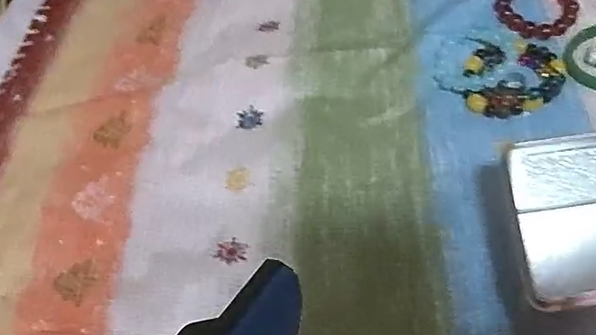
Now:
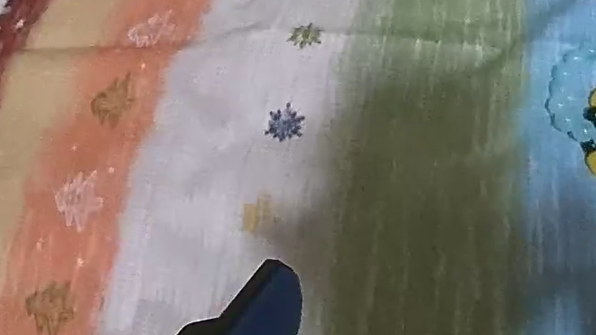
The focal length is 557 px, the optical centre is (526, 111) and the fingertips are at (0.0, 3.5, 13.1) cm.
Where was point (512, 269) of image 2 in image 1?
[424, 178]
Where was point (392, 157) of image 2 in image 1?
[329, 126]
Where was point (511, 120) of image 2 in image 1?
[411, 89]
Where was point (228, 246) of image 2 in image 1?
[218, 202]
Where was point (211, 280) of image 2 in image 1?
[209, 226]
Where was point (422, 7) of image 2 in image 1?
[337, 32]
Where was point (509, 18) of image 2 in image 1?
[401, 29]
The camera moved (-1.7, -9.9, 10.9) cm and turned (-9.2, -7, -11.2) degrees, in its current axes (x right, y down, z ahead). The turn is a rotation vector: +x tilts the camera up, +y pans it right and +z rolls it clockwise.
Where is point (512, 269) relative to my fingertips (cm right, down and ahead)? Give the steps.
In image 1: (424, 178)
Lens distortion: small
With the camera's turn undone = (424, 178) rotated by (9.2, 7, 11.2) degrees = (491, 74)
Shift in y = 74 − 269 = -195 px
Pixels from centre = 74 − 111 = -37 px
Depth = (focal length × move down − pixels from centre × move ahead) / shift = (557 × (-9.9) − (-37) × 10.9) / (-195) = (-5514.3 − (-403.3)) / (-195) = -5111 / (-195) = 26.2 cm
Right of the camera ≈ -0.7 cm
Down from the camera ≈ 7.6 cm
From the fingertips = (right, down, depth) − fingertips = (-0.7, 7.6, 26.2) − (0.0, 3.5, 13.1) = (-0.7, 4.1, 13.1) cm
Between the fingers? no
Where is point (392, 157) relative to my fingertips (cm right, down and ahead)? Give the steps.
In image 1: (329, 126)
Lens distortion: small
With the camera's turn undone = (329, 126) rotated by (9.2, 7, 11.2) degrees = (410, 6)
Shift in y = 6 − 157 = -151 px
Pixels from centre = 6 − 111 = -105 px
Depth = (focal length × move down − pixels from centre × move ahead) / shift = (557 × (-9.9) − (-105) × 10.9) / (-151) = (-5514.3 − (-1144.5)) / (-151) = -4369.8 / (-151) = 28.9 cm
Right of the camera = (x − centre x) × depth / focal length = (392 − 526) × 28.9 / 557 = -7.0 cm
Down from the camera = (y − centre y) × depth / focal length = (157 − 111) × 28.9 / 557 = 2.4 cm
From the fingertips = (right, down, depth) − fingertips = (-7.0, 2.4, 28.9) − (0.0, 3.5, 13.1) = (-7.0, -1.1, 15.8) cm
Between the fingers? no
